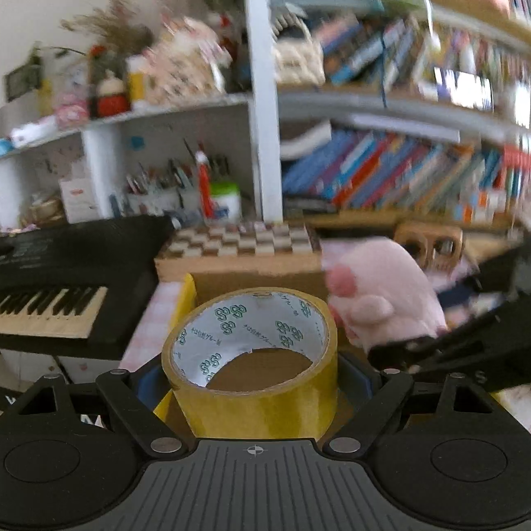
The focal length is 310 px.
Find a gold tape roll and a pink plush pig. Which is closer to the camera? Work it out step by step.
Gold tape roll: at (240, 321), depth ≈ 14.8 cm
Pink plush pig: at (383, 299), depth ≈ 17.1 cm
Comparison: 14.8 < 17.1
Closer to the camera: gold tape roll
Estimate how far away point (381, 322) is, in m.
0.174
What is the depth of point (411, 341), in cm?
15.6
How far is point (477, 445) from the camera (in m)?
0.049
